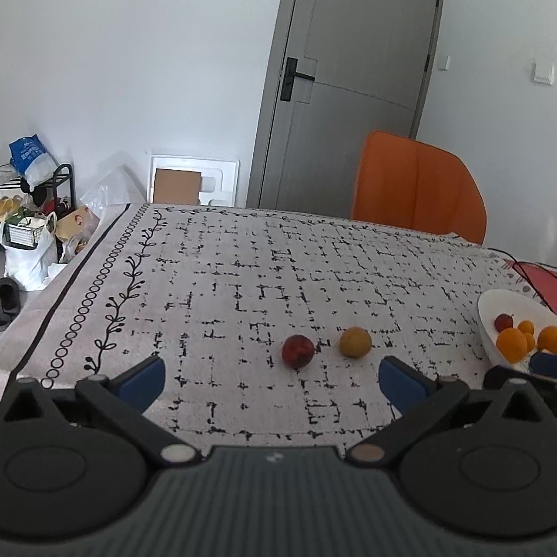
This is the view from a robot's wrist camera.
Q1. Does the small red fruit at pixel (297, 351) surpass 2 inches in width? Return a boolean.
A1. False

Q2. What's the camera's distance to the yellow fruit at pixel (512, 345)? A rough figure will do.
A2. 10 inches

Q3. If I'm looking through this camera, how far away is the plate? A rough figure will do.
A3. 13 inches

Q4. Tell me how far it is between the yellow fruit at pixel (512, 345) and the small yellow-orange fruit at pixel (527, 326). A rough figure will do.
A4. 3 inches

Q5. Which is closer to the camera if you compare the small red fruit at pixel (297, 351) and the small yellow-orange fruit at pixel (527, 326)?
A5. The small red fruit

